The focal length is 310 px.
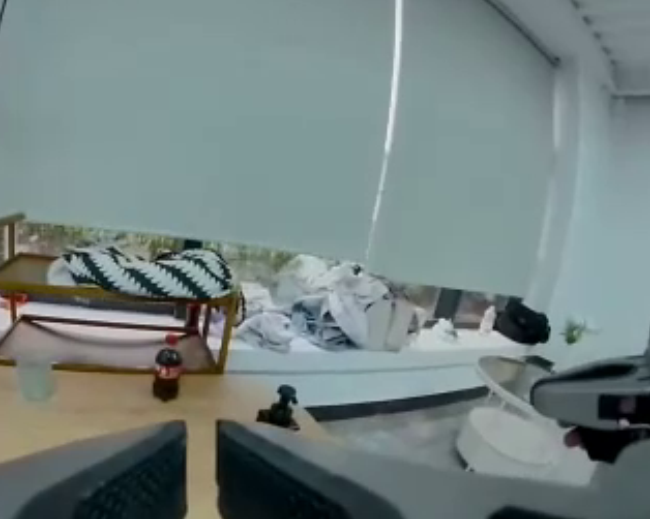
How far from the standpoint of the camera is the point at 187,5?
0.95 m

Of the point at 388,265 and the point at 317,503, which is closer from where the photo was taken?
the point at 317,503

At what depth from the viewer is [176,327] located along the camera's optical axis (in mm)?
997

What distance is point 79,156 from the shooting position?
857 millimetres

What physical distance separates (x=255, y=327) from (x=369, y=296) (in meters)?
0.53

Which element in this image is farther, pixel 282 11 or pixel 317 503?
pixel 282 11

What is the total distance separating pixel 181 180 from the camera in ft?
3.53

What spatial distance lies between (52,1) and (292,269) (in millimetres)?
1641

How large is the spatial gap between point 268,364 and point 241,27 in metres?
1.37

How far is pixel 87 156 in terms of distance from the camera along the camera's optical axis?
34.41 inches

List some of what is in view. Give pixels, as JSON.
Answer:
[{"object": "wooden rack", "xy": [98, 298]}]

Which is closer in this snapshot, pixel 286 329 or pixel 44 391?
pixel 44 391

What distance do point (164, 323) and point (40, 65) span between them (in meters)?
1.13

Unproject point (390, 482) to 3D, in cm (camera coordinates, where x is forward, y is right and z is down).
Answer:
(7.2, 2.0, 5.5)

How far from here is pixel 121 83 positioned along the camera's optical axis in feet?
2.91

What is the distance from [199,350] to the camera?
89.7 cm

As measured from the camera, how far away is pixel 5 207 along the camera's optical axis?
2.403ft

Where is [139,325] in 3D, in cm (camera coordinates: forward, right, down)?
(91.7, -61.4, 23.1)
